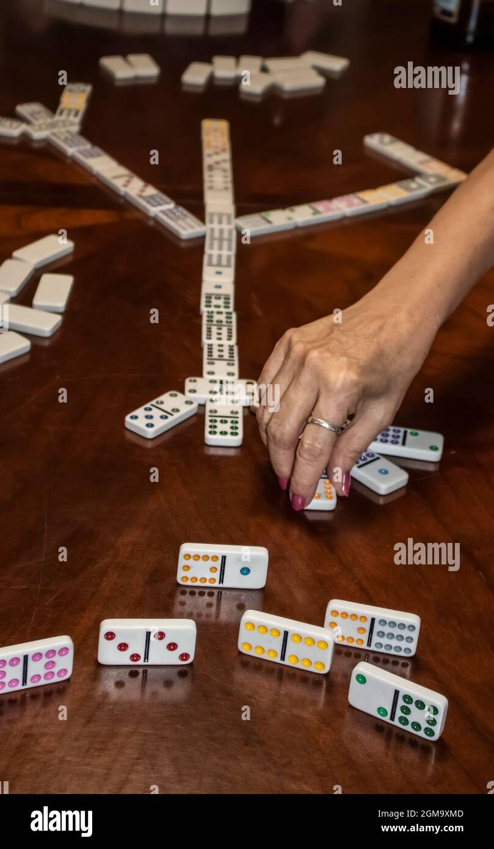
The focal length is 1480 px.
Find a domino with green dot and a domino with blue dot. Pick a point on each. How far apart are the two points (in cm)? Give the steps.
Domino with green dot: at (397, 701), depth ≈ 73.3 cm
Domino with blue dot: at (222, 565), depth ≈ 79.7 cm
Offset across the image ≈ 10.7 cm
Depth offset = 79.7 - 73.3 = 6.4 cm
Straight-line distance = √(offset across the image² + depth offset²) = √(10.7² + 6.4²) = 12.5 cm
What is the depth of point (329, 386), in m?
0.82
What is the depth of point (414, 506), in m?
0.88
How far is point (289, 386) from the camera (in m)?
0.83
